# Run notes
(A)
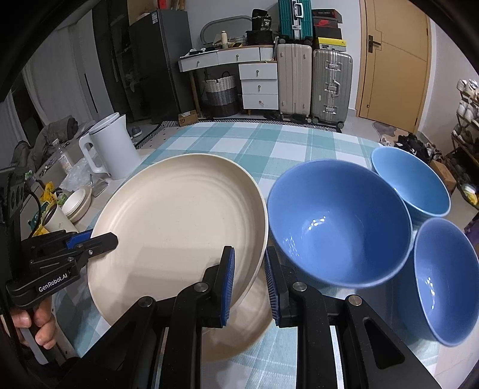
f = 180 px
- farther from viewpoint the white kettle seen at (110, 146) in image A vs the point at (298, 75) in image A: The point at (298, 75) in image A
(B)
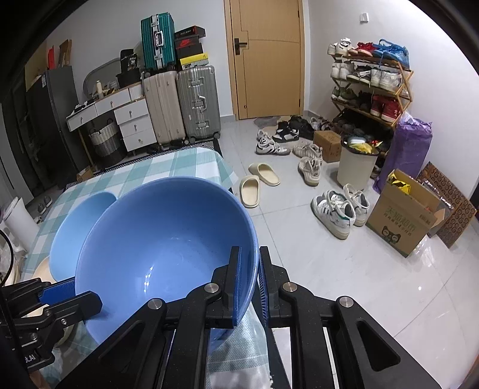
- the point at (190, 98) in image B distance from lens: 1.579 m
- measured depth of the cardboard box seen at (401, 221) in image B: 0.678 m
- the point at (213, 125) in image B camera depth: 1.873 m
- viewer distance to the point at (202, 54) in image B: 1.405 m
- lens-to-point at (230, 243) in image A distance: 0.161 m
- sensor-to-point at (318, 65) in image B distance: 1.980 m
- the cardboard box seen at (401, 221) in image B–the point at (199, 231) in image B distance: 0.955 m
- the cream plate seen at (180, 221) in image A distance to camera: 0.182 m
